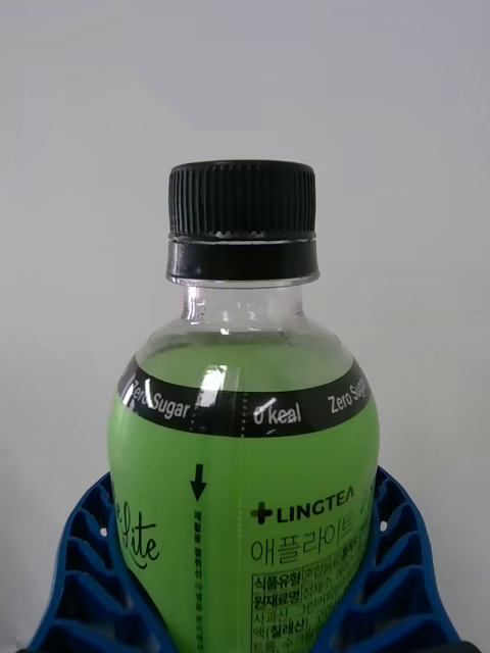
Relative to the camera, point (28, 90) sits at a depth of 284 mm.
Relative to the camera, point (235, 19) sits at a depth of 252 mm.
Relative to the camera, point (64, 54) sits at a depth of 277 mm.
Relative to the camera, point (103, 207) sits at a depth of 274 mm.
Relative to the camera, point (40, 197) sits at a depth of 284 mm.
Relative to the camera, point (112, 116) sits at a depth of 271 mm.
